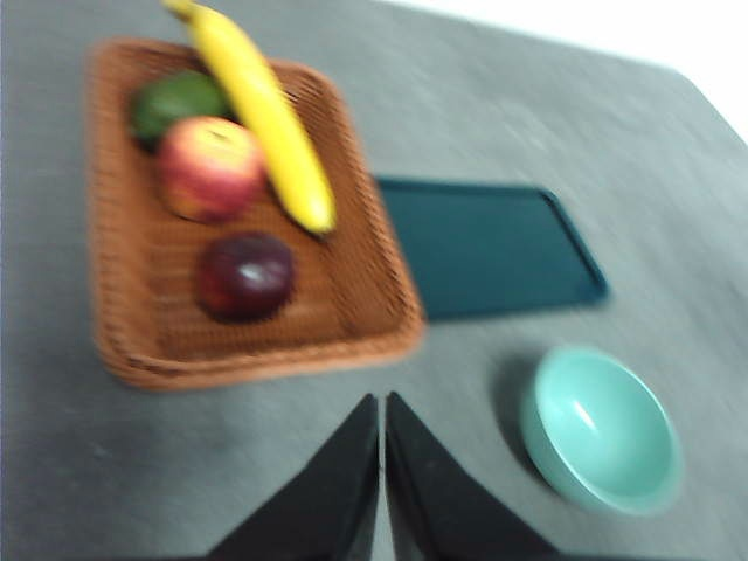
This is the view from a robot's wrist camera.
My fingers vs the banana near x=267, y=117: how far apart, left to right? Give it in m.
0.090m left
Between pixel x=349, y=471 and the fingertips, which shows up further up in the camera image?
The fingertips
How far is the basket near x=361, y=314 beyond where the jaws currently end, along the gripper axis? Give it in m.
Approximately 0.252m
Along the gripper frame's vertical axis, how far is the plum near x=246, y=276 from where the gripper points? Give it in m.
0.039m down
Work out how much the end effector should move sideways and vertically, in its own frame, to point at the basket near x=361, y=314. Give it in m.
0.017m left, 0.089m down
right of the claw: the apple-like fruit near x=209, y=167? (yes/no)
No
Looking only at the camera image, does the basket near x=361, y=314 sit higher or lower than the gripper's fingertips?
Higher
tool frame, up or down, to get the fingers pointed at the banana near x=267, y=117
Up
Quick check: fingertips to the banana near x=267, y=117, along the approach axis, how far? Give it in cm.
Approximately 32.3cm
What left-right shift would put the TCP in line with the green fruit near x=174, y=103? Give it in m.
0.153m left
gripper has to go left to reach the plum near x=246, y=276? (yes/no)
Yes
